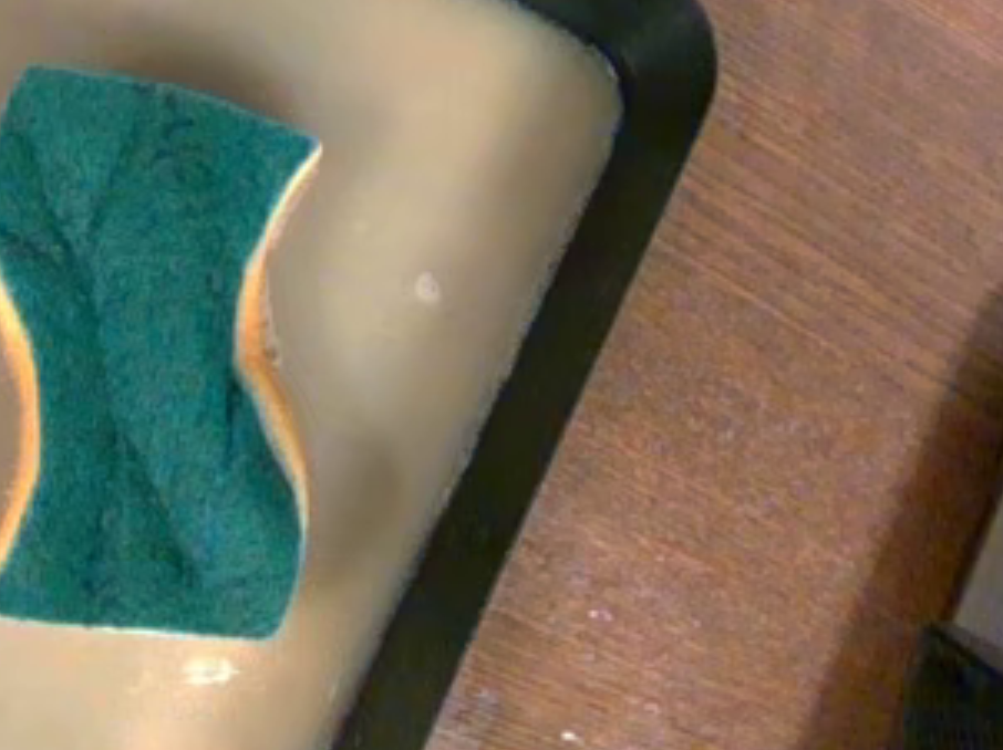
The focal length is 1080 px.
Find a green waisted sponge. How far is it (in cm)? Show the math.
Position in the image: (141, 180)
Opposite edges: (125, 629), (160, 86)
Apparent size = sqrt((160 - 125)^2 + (629 - 86)^2) = 544 px
True size ≈ 11.3 cm
Distance = focal length * true size / apparent size = 1080 * 11.3 / 544 = 22.4 cm
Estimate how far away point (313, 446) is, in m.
0.261
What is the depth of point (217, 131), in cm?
23.4
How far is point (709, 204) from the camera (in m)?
0.300
